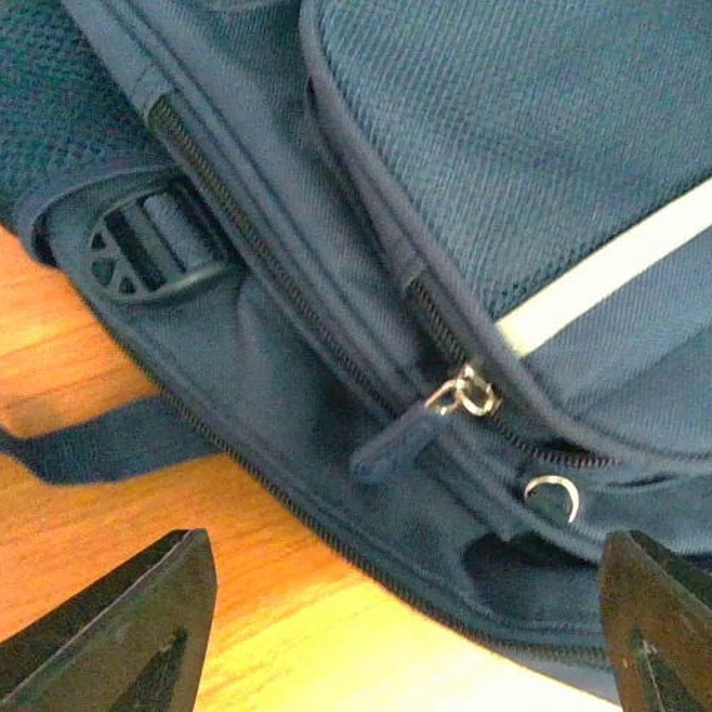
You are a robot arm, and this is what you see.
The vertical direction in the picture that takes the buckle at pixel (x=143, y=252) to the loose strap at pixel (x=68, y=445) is down.
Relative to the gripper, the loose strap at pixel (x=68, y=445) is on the left.
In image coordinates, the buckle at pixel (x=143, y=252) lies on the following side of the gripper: left.
